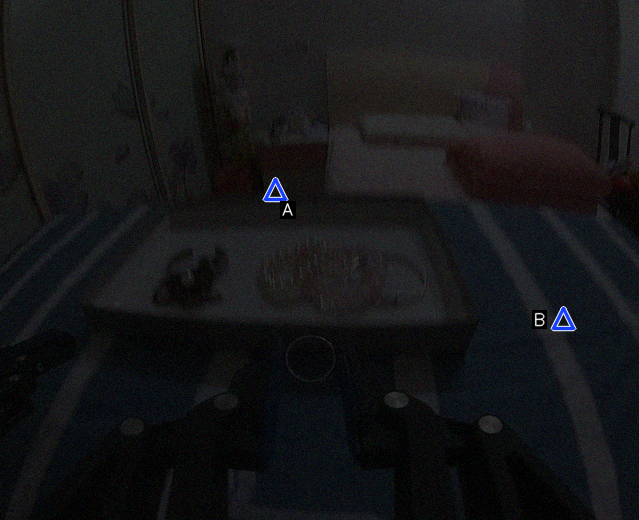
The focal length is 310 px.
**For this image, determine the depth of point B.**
22.0 cm

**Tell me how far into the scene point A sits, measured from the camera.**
211.0 cm

